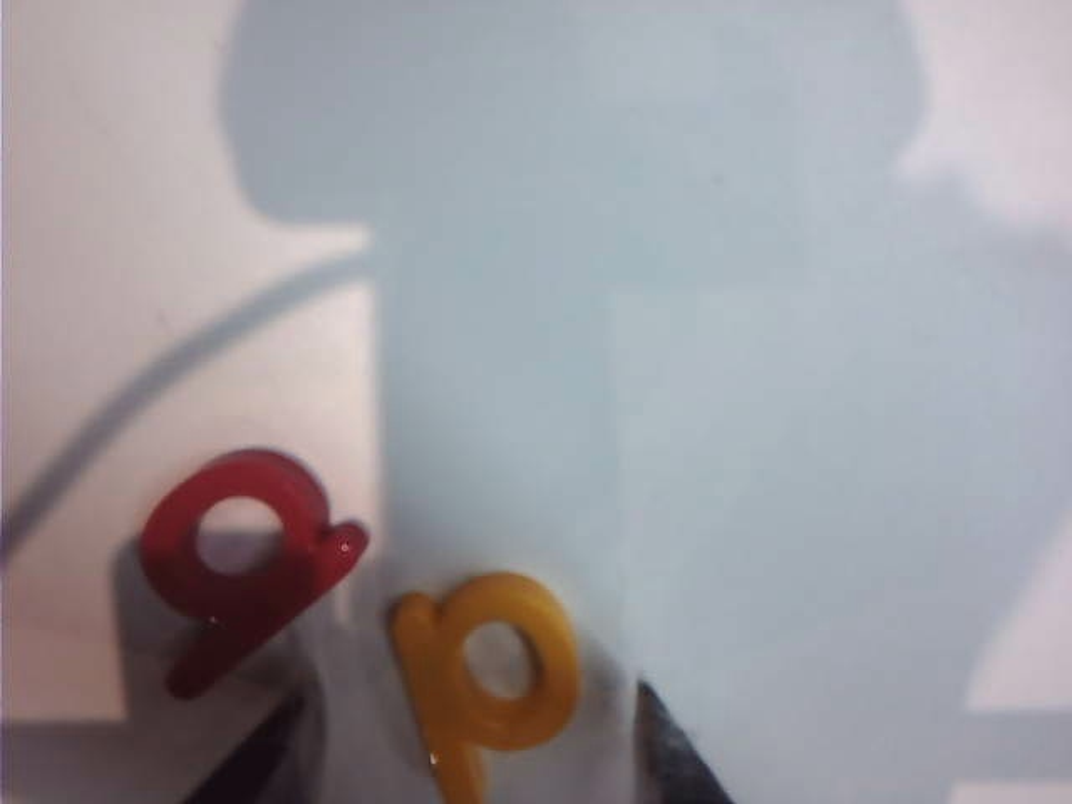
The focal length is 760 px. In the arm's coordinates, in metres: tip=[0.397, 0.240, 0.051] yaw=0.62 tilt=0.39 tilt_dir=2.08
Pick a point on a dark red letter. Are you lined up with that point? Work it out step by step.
Dark red letter: pixel (242, 561)
Where the gripper would land: (477, 665)
Gap right in the picture ≈ -0.032 m
Gap up in the picture ≈ 0.014 m
Picture right, in the arm's axes = (cos(yaw), sin(yaw)) = (cos(0.62), sin(0.62)) = (0.814, 0.581)
Picture up, in the arm's axes = (-sin(yaw), cos(yaw)) = (-0.581, 0.814)
Move = gap right × picture right + gap up × picture up = -0.032 × (0.814, 0.581) + 0.014 × (-0.581, 0.814) = (-0.034, -0.007) m
New position = tip + move = (0.397, 0.240) + (-0.034, -0.007) = (0.363, 0.233) m
Length of the move = √((-0.034)² + (-0.007)²) = 0.035 m
Lined up (within 0.02 m)? 0.035 ≥ 0.02, so no
